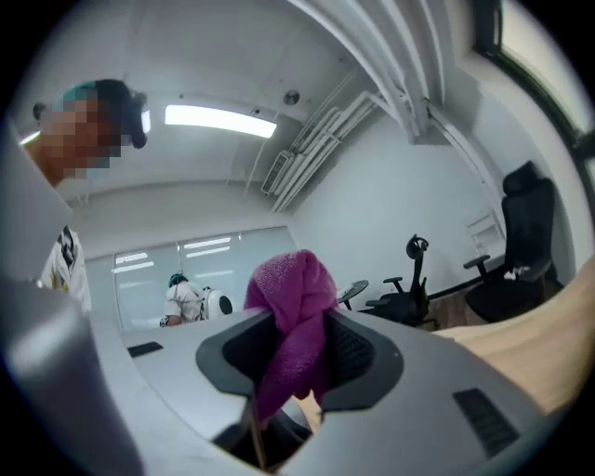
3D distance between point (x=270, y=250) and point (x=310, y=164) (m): 1.7
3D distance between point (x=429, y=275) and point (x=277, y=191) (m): 2.8
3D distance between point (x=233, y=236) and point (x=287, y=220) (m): 1.2
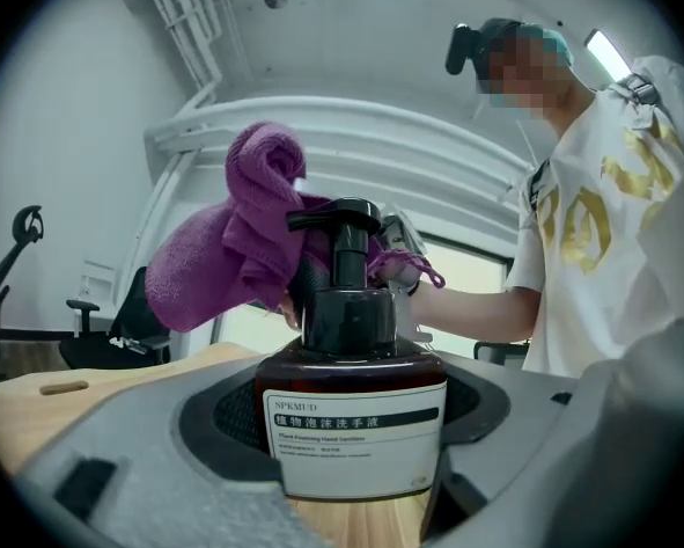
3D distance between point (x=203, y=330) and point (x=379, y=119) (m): 1.8
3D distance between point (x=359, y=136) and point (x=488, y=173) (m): 0.8
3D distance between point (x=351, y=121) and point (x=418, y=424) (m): 1.2
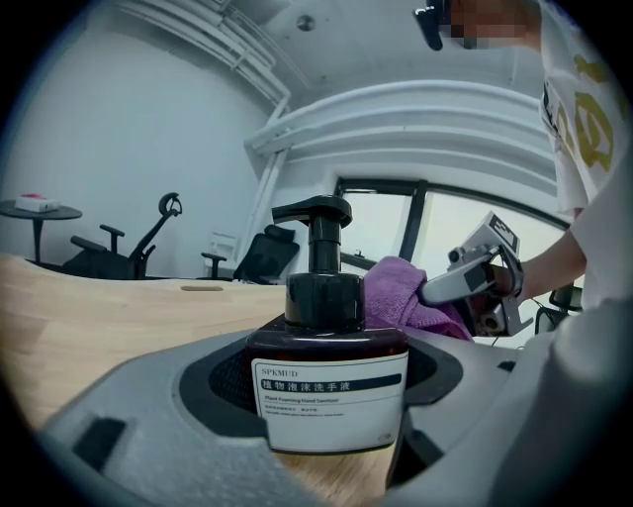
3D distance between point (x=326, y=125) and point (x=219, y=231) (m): 1.7
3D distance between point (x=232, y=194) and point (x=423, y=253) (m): 2.2
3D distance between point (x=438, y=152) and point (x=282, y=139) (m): 1.5
